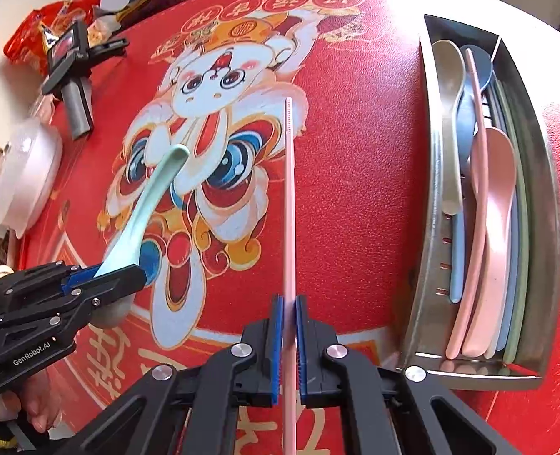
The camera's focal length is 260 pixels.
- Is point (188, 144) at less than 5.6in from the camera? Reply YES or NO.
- NO
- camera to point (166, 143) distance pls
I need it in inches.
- roughly 8.9in
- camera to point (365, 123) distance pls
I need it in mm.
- roughly 173mm
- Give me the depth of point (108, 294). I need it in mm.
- roughly 124mm
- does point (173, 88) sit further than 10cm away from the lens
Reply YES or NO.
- YES
